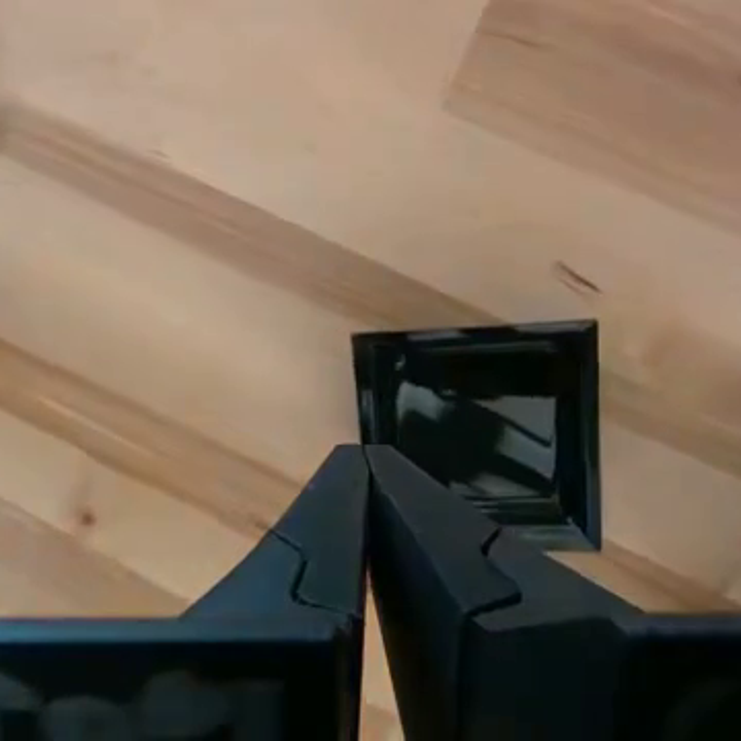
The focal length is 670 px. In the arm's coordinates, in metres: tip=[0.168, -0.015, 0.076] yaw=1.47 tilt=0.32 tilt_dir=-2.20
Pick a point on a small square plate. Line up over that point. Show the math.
Small square plate: pixel (482, 435)
Spot straight below the gripper: (435, 370)
Error right in the picture ≈ 0.014 m
Error up in the picture ≈ -0.019 m
Picture right, in the arm's axes = (cos(yaw), sin(yaw)) = (cos(1.47), sin(1.47)) = (0.101, 0.995)
Picture up, in the arm's axes = (-sin(yaw), cos(yaw)) = (-0.995, 0.101)
Move = error right × picture right + error up × picture up = 0.014 × (0.101, 0.995) + (-0.019) × (-0.995, 0.101) = (0.020, 0.012) m
Target = tip + move = (0.168, -0.015) + (0.020, 0.012) = (0.188, -0.003) m
Length of the move = √(0.020² + 0.012²) = 0.023 m
Lined up before the move (within 0.02 m)? 0.023 ≥ 0.02, so no
